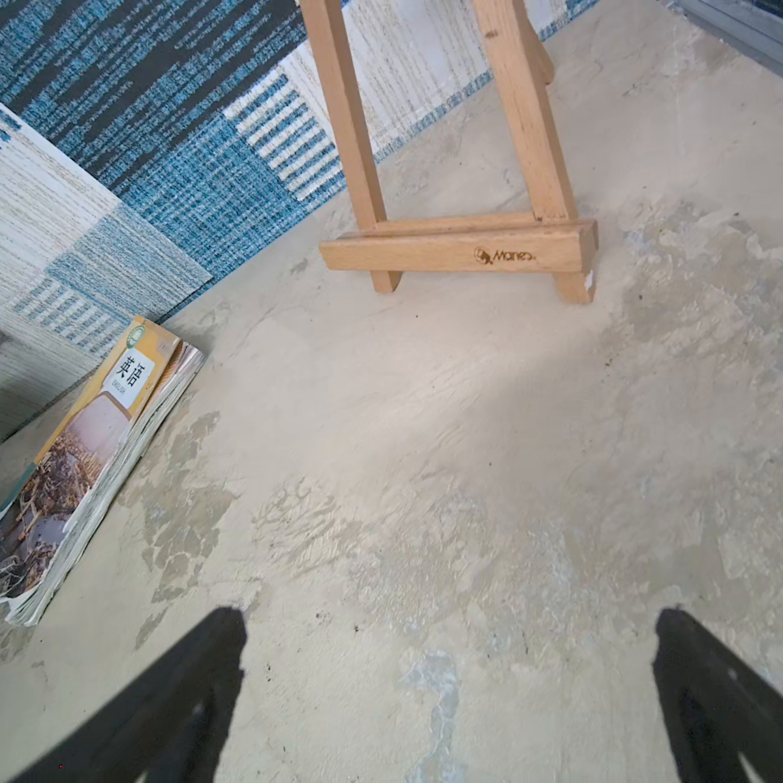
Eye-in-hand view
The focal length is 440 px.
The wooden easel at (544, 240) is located one hundred eighty-two millimetres from the end effector's fingertips.
